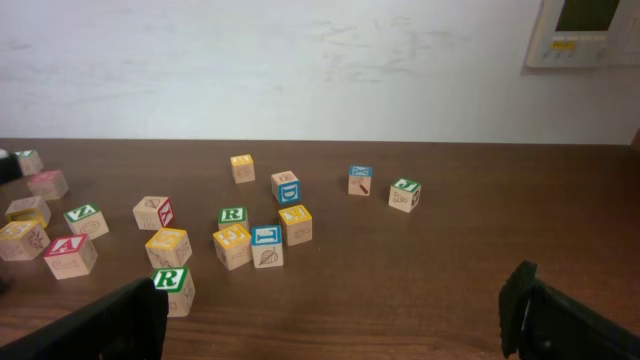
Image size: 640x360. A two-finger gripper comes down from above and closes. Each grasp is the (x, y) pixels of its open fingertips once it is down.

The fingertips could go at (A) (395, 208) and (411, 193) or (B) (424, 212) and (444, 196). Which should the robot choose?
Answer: A

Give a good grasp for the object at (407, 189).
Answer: [[377, 205], [422, 192]]

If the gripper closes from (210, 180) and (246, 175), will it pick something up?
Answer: No

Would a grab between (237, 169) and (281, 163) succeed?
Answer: No

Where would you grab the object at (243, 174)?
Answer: [[220, 178], [266, 170]]

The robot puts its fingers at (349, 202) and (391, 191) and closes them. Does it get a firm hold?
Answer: No

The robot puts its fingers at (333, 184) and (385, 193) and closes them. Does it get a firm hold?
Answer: Yes

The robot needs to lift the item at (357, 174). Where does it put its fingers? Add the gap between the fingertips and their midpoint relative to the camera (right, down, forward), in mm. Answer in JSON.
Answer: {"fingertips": [[340, 176], [382, 196]], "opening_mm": 77, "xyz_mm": [62, 11, 464]}

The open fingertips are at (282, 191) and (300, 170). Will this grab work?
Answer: No

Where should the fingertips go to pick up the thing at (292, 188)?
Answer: [[267, 197], [304, 188]]

